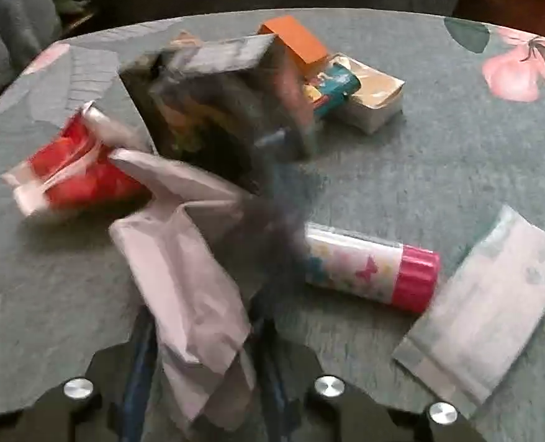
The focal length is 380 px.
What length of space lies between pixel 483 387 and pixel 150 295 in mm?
118

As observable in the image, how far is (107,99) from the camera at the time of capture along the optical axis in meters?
0.262

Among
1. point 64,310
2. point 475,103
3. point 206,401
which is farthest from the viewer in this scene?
point 475,103

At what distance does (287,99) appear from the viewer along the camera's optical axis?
0.112 m

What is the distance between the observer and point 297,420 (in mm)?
73

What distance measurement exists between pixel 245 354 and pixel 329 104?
0.136 m

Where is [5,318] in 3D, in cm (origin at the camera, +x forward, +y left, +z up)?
(15.0, 12.9, -5.0)

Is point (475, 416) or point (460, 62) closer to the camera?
point (475, 416)

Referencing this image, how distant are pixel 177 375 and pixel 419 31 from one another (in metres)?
0.319

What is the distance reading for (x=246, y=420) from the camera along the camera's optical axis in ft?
0.394

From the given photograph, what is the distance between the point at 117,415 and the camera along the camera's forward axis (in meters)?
0.068

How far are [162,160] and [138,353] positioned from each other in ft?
0.213

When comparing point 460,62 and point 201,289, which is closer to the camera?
point 201,289

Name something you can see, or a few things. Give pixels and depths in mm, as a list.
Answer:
- crumpled white paper wrapper [185,278]: 109 mm
- blurred dark packet [222,105]: 106 mm
- pink-capped tube [372,266]: 134 mm
- small carton [375,98]: 194 mm
- grey-green leaf-pattern cloth [421,154]: 192 mm
- orange box [295,39]: 200 mm

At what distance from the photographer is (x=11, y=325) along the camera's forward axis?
0.148m

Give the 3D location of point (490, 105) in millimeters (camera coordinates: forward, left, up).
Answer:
(216, -148, 75)

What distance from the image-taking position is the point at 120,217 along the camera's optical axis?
184 millimetres

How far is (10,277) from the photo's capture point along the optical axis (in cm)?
16.6
